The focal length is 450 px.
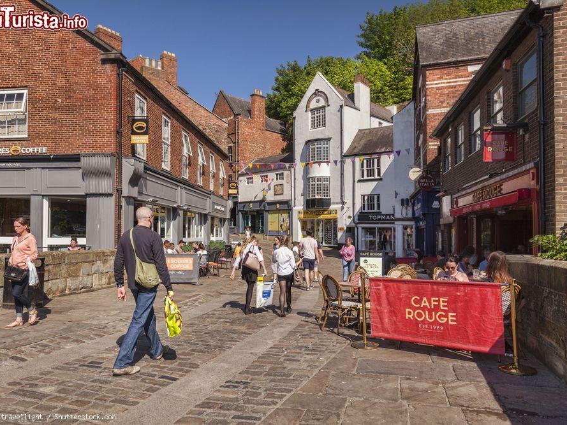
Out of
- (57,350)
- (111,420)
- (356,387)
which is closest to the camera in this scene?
(111,420)

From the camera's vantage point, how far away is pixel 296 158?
138 ft

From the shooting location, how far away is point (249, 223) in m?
48.0

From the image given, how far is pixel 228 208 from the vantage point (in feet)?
105

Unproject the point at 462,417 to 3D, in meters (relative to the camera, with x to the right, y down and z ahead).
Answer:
(1.60, 1.84, 4.05)

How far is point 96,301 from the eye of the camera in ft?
34.0

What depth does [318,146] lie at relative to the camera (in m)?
40.6

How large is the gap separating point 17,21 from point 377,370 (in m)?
16.2

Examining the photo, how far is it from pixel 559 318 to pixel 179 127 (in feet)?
60.8

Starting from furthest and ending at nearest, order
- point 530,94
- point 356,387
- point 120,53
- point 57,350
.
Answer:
point 120,53
point 530,94
point 57,350
point 356,387

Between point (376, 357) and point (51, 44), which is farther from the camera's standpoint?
point (51, 44)

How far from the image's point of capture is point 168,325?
5584 mm

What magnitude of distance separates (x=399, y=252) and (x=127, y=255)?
31484mm

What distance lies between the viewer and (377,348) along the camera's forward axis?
6.63 meters

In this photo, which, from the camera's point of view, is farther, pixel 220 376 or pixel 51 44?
pixel 51 44

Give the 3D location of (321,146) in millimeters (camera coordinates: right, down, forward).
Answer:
(3449, -5990, 40475)

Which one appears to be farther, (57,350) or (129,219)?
(129,219)

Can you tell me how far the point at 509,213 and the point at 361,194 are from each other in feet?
82.4

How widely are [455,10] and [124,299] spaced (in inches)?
2075

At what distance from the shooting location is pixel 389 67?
52543 mm

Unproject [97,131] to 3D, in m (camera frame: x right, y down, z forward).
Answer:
(-5.95, -2.60, 14.25)

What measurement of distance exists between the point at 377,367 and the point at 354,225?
110 feet

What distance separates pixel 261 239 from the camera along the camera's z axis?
43.0 meters
